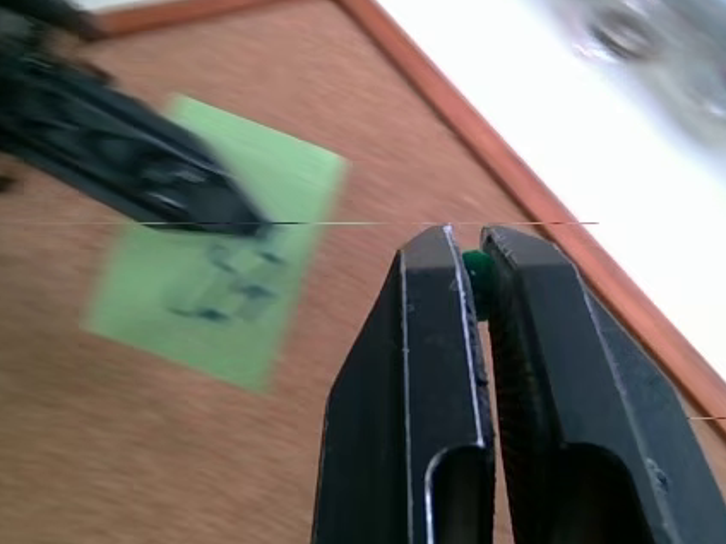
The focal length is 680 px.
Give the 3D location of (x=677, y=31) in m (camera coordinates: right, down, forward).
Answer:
(0.164, -0.125, 0.333)

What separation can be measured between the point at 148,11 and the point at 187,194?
165 mm

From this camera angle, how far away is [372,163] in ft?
0.945

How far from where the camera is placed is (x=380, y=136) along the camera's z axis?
0.299m

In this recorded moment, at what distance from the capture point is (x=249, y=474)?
208 mm

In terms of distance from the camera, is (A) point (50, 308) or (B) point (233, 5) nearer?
(A) point (50, 308)

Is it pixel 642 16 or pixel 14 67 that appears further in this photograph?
pixel 642 16

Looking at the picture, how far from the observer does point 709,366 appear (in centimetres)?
26.4

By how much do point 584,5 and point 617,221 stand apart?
172mm

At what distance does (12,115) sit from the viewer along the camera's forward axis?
17.0cm

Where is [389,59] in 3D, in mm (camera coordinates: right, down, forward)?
(13, -107, 330)

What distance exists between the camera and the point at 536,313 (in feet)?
0.237

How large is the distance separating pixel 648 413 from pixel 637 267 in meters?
0.233

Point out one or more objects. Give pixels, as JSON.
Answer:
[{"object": "tiny green pushpin", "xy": [471, 262]}]

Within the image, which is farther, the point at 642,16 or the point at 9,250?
the point at 642,16

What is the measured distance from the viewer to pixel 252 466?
0.209 meters

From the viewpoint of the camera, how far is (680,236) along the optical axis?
0.965ft

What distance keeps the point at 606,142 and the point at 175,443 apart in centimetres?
24.0
